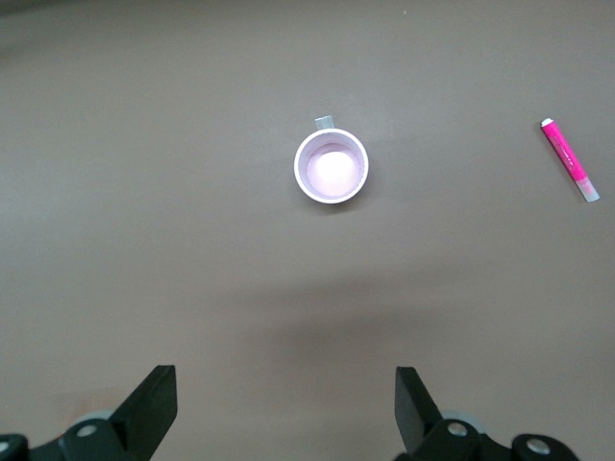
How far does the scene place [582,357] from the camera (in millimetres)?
543

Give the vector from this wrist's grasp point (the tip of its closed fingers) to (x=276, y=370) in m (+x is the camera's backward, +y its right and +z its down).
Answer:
(-0.422, -0.044, 0.152)

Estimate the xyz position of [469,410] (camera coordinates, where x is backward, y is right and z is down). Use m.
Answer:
(-0.568, 0.244, 0.271)

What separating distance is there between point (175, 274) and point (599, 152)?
63.7 centimetres

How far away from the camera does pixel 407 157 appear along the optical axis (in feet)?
1.73

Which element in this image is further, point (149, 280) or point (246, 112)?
point (149, 280)

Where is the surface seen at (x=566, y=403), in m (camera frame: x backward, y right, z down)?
(-0.553, 0.383, 0.253)

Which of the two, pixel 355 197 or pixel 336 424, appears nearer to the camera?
pixel 355 197

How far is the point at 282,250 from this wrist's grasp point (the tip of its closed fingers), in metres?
0.40

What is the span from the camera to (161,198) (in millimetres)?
565

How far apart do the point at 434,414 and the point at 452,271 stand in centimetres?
46.1

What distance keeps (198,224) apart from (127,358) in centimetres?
25.7

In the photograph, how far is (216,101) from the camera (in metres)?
0.54

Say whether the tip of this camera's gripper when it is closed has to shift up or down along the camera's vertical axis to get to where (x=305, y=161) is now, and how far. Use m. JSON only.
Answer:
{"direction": "up", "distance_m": 0.161}

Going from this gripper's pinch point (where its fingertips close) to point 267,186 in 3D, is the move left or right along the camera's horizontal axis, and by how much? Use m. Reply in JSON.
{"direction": "left", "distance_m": 0.053}

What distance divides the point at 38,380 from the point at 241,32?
0.65m

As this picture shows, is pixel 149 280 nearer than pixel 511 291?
No

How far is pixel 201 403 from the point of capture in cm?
60.3

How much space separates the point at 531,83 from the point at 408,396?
1.749 ft

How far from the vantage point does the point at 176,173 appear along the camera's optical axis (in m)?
0.56

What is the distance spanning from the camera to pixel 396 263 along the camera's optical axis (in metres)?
0.55

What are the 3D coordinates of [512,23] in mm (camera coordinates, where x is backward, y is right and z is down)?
(-498, 273, -285)

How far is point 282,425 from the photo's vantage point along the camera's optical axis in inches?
23.50

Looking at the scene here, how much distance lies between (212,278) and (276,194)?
16.3cm

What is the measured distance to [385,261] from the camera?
55.1 cm
